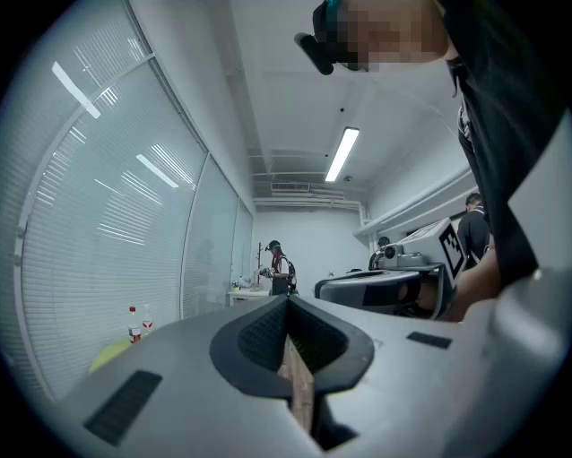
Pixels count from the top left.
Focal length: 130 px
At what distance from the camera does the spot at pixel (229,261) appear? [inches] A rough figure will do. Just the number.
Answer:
78
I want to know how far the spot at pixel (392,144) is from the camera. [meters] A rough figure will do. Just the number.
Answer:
2.08
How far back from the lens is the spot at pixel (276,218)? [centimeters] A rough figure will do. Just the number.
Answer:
363
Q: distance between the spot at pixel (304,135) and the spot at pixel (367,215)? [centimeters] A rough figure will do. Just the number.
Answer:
262
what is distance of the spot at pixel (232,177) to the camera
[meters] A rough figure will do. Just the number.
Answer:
2.05
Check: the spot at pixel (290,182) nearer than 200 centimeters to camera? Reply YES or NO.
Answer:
NO
